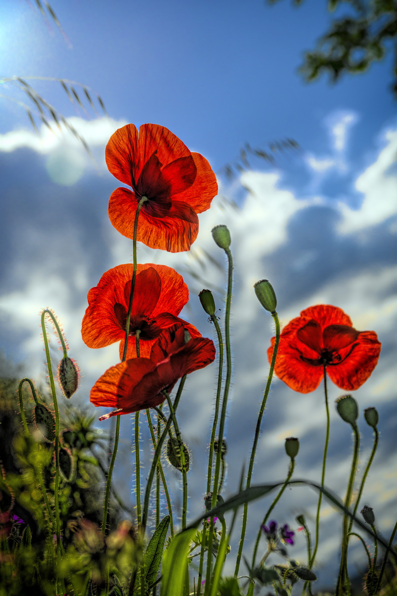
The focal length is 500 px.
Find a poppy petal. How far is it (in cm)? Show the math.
Location: (124, 154)
Opposite edges: (124, 126), (124, 183)
Span in the image = 183 − 126 = 57 px
True span ≈ 3.2 cm
Depth = focal length × true span ÷ span in the image = 500 × 3.2 ÷ 57 = 28.1 cm
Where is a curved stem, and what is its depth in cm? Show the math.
Location: (256, 436)
Opposite edges: (234, 576), (277, 314)
Span in the image = √((277 − 234)² + (576 − 314)²) = 266 px
True span ≈ 14.0 cm
Depth = focal length × true span ÷ span in the image = 500 × 14.0 ÷ 266 = 26.3 cm
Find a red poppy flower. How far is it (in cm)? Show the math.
Location: (160, 185)
Opposite edges: (132, 124), (184, 249)
Span in the image = √((184 − 132)² + (249 − 124)²) = 135 px
True span ≈ 7.9 cm
Depth = focal length × true span ÷ span in the image = 500 × 7.9 ÷ 135 = 29.3 cm
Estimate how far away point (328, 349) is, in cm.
34.4
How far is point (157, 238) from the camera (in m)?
0.326
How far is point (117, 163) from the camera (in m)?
0.282
